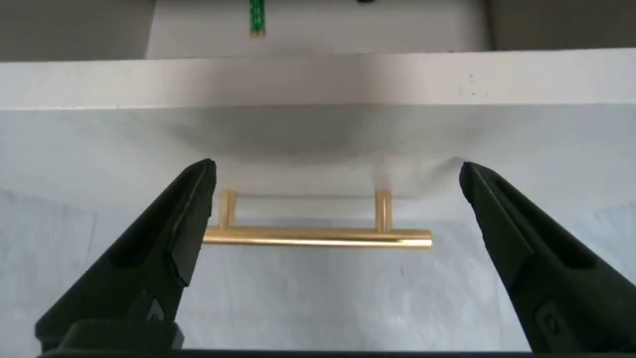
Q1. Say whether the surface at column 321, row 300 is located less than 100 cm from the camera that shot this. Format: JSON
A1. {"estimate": true}

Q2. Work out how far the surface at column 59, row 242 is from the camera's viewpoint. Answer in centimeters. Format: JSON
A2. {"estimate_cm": 72.0}

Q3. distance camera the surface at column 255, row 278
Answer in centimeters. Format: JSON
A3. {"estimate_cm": 65.6}

